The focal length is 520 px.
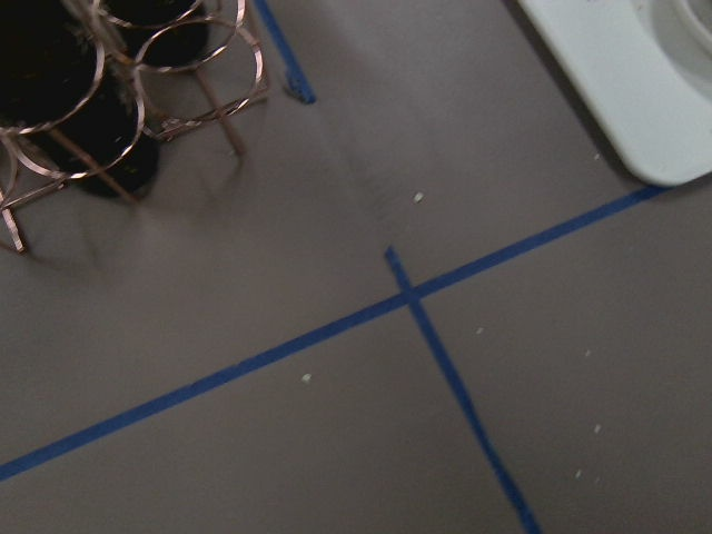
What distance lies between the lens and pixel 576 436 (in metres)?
0.352

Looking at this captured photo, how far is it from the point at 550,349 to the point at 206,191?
0.904ft

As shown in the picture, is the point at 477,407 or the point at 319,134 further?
the point at 319,134

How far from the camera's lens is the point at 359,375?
1.173ft

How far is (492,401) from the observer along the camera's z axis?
1.169ft

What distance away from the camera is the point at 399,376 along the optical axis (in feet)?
1.175

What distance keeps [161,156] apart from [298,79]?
0.404 feet

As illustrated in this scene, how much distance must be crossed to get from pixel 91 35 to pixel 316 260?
193 mm

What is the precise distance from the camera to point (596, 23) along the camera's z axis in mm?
435

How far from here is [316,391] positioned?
35.4 cm

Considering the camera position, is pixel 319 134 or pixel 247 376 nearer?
pixel 247 376

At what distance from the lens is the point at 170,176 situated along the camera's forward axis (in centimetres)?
39.0

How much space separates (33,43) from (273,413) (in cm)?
25.3

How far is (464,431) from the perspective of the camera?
0.350 m

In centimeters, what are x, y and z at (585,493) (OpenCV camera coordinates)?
(15.2, 14.9, 34.3)

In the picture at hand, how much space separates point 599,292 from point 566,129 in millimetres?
132

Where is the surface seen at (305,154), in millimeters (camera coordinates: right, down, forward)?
(-39, -89, 398)

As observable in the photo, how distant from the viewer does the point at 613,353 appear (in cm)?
36.7

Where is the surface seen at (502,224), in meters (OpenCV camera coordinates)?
(0.109, -0.034, 0.389)

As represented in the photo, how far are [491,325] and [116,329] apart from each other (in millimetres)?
263

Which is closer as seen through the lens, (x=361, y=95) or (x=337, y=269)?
(x=337, y=269)
